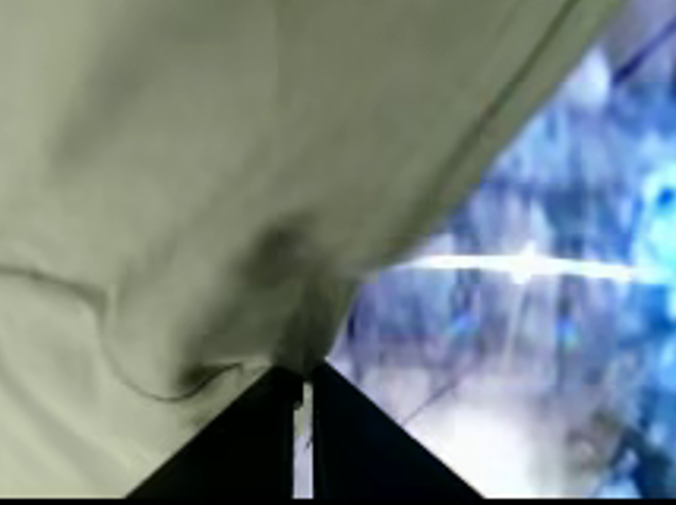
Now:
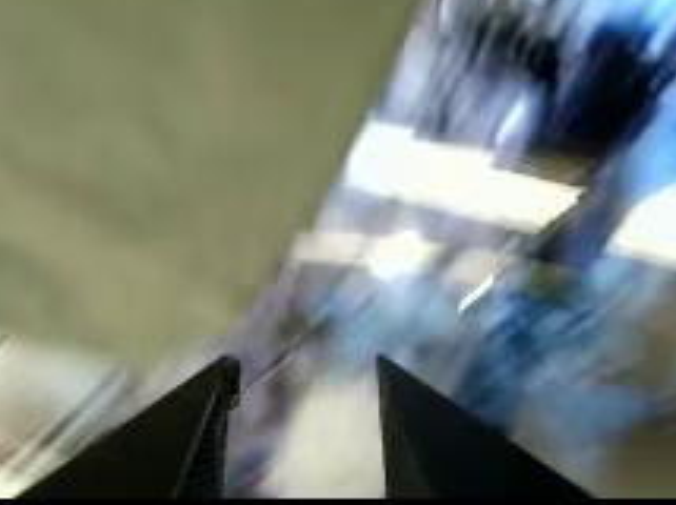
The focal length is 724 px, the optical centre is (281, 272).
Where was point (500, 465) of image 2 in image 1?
on the gripper
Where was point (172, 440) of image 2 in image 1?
on the gripper
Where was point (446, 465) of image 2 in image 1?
on the gripper
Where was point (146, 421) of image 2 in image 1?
on the gripper
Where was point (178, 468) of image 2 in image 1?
on the gripper
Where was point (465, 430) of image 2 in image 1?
on the gripper
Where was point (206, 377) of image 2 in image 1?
on the gripper
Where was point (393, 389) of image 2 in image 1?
on the gripper
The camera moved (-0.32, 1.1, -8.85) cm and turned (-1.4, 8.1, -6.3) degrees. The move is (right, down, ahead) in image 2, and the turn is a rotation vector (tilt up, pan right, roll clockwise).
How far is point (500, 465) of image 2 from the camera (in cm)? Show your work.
In image 1: it moves with the camera, so can't triangulate
Depth by eye ≈ 11.2 cm
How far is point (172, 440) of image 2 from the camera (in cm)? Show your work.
In image 1: it moves with the camera, so can't triangulate
Depth by eye ≈ 11.9 cm
